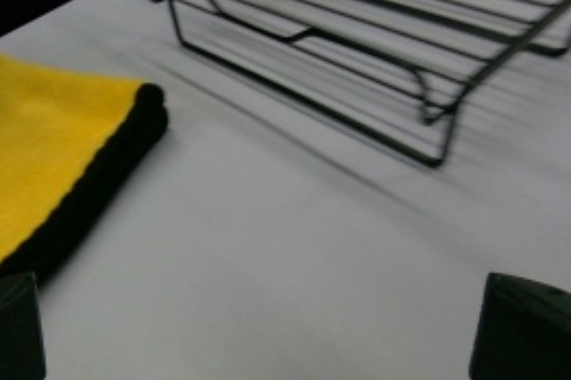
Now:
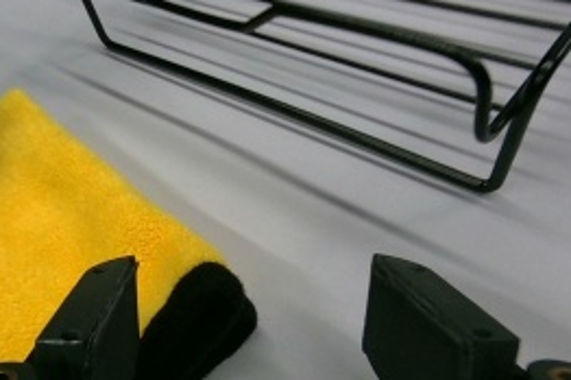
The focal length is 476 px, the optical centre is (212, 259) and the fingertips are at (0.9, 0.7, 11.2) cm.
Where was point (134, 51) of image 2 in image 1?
[201, 50]
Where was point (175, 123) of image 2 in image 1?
[227, 103]
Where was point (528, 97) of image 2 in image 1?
[457, 101]
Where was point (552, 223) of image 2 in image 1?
[474, 189]
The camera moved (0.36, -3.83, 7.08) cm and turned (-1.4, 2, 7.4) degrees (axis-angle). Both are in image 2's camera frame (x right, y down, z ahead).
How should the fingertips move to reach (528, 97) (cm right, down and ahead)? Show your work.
Match in image 1: (457, 101)
Lens distortion: small
Without the rotation = (457, 101) rotated by (1.4, -2, -7.4) degrees = (416, 62)
Parallax in x = 416 - 528 = -112 px
Pixels from centre = 416 - 212 = 204 px
Depth = (focal length × move right - pixels from centre × move ahead) / parallax = (476 × 0.36 - 204 × 7.08) / (-112) = (171.36 - 1444.32) / (-112) = -1272.96 / (-112) = 11.4 cm
Right of the camera = (x - centre x) × depth / focal length = (528 - 212) × 11.4 / 476 = 7.6 cm
Down from the camera = (y - centre y) × depth / focal length = (97 - 259) × 11.4 / 476 = -3.9 cm
From the fingertips = (right, down, depth) - fingertips = (7.6, -3.9, 11.4) - (0.9, 0.7, 11.2) = (6.7, -4.6, 0.2) cm
Between the fingers? no
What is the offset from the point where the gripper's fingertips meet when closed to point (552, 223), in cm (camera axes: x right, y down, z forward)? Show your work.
Match in image 1: (474, 189)
Lens distortion: small
Without the rotation = (474, 189) rotated by (1.4, -2, -7.4) degrees = (442, 147)
Parallax in x = 442 - 552 = -110 px
Pixels from centre = 442 - 212 = 230 px
Depth = (focal length × move right - pixels from centre × move ahead) / parallax = (476 × 0.36 - 230 × 7.08) / (-110) = (171.36 - 1628.4) / (-110) = -1457.04 / (-110) = 13.2 cm
Right of the camera = (x - centre x) × depth / focal length = (552 - 212) × 13.2 / 476 = 9.4 cm
Down from the camera = (y - centre y) × depth / focal length = (223 - 259) × 13.2 / 476 = -1.0 cm
From the fingertips = (right, down, depth) - fingertips = (9.4, -1.0, 13.2) - (0.9, 0.7, 11.2) = (8.5, -1.7, 2.0) cm
Between the fingers? no
